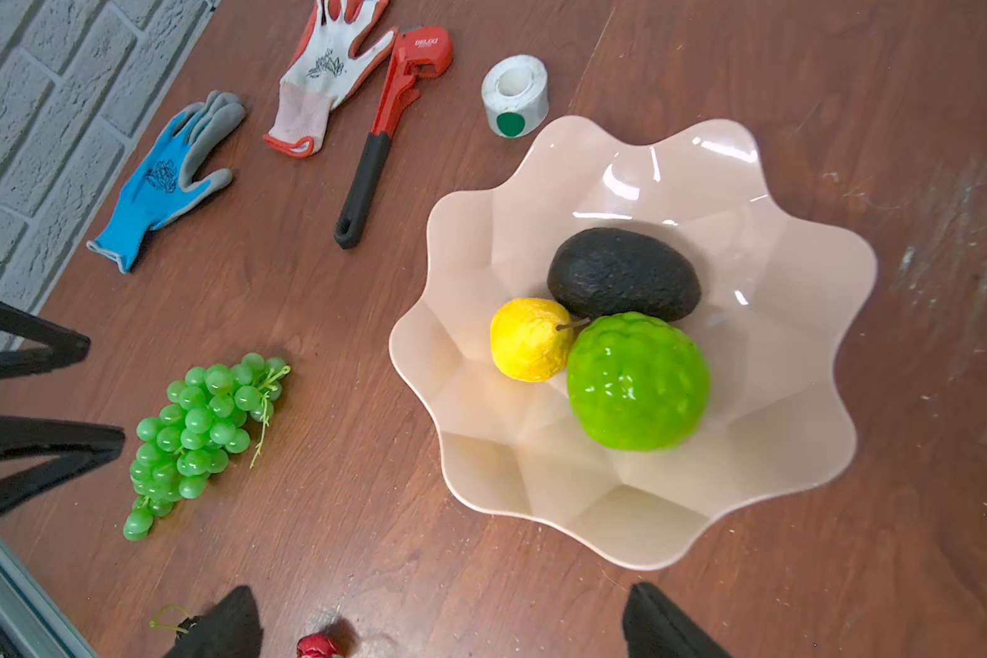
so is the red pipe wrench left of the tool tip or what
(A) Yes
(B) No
(A)
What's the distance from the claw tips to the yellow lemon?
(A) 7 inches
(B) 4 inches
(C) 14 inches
(A)
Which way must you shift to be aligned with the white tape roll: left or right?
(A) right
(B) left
(A)
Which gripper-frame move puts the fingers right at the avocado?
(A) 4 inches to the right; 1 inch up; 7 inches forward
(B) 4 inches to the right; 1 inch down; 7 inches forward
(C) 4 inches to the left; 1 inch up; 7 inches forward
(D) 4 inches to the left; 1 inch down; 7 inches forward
(A)
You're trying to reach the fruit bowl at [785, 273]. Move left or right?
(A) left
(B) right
(B)
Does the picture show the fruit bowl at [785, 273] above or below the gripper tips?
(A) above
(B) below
(A)
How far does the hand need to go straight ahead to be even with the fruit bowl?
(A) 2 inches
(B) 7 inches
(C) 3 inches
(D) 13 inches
(B)
